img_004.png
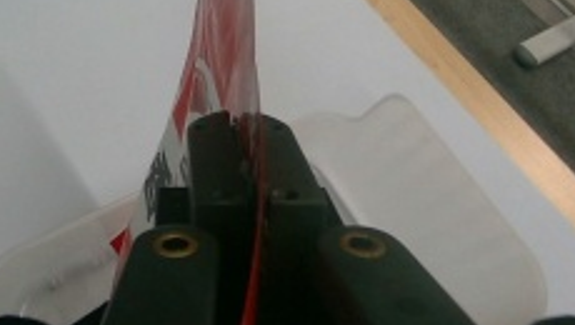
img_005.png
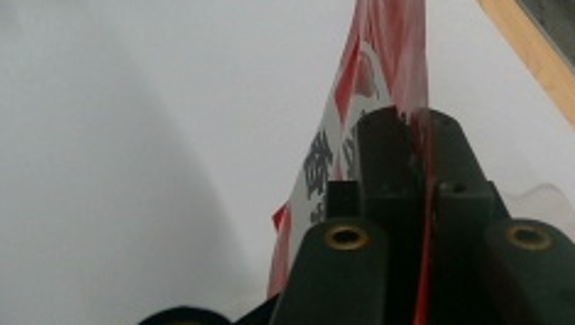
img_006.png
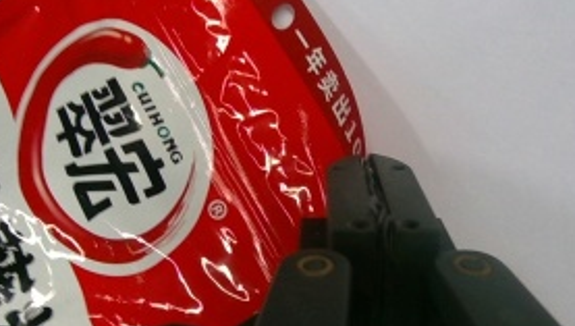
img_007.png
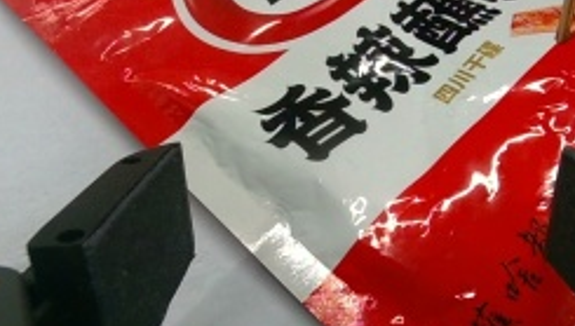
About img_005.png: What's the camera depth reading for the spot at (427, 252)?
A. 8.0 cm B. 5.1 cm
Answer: A
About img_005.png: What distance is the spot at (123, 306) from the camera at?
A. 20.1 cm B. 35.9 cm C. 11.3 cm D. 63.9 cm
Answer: B
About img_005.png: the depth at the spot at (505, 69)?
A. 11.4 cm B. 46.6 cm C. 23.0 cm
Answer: B
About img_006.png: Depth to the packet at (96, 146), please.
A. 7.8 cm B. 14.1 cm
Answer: B
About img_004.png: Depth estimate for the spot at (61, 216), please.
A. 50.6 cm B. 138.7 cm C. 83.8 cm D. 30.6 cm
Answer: D
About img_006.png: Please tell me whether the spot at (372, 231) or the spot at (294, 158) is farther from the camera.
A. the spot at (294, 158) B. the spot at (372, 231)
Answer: A
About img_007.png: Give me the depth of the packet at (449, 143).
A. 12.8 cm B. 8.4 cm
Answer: A
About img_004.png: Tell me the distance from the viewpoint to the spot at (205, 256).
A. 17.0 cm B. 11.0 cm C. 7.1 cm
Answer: C
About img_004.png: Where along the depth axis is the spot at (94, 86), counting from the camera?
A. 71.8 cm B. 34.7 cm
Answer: B
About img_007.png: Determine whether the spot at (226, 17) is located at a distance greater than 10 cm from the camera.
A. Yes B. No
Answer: A
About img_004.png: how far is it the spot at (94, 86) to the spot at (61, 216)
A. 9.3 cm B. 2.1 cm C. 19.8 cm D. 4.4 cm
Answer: A
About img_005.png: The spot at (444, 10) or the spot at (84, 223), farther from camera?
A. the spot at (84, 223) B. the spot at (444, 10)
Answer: B
